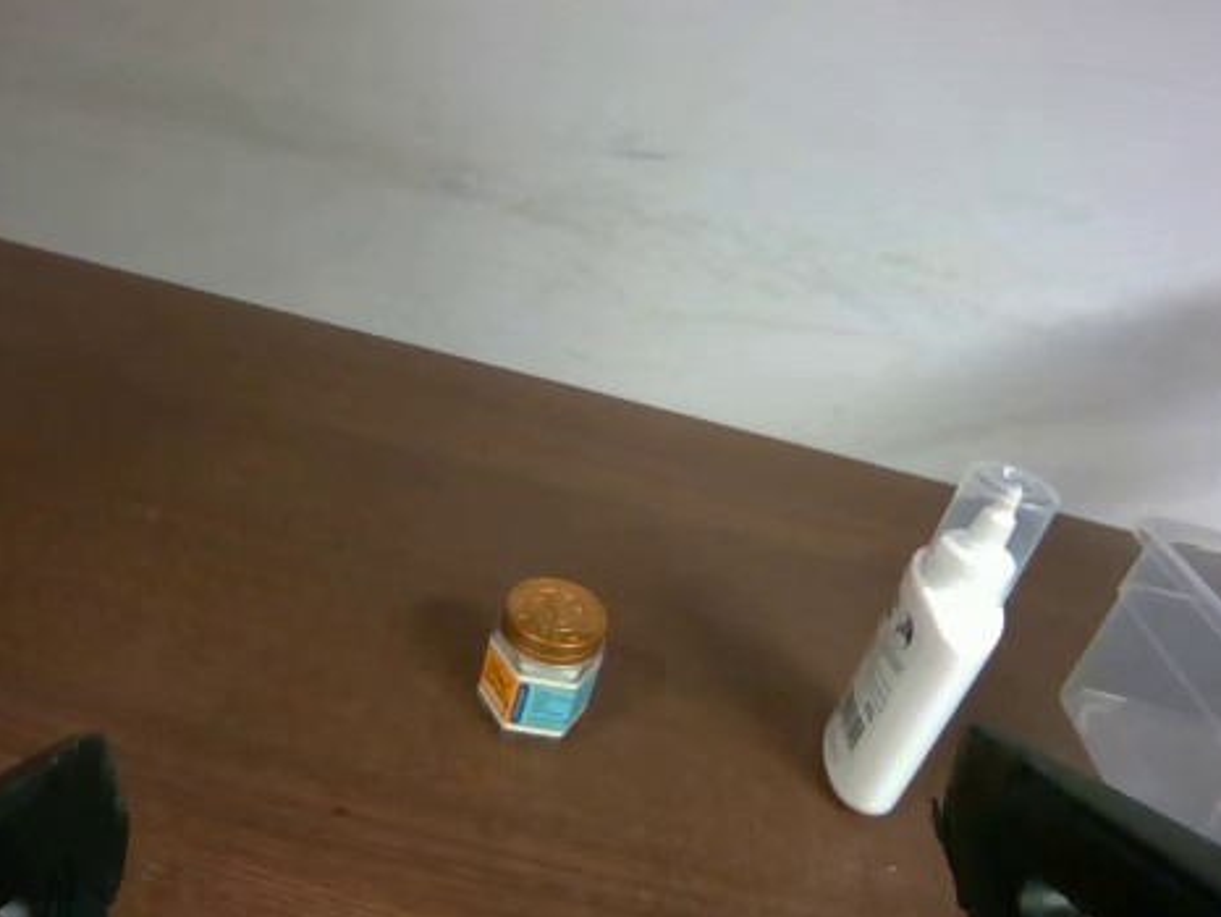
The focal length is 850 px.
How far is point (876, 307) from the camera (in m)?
0.574
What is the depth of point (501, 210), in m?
0.584
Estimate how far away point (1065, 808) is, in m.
0.075
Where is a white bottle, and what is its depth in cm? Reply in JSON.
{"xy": [939, 632], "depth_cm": 28.1}
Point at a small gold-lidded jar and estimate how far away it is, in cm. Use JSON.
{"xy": [543, 658], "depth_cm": 30.2}
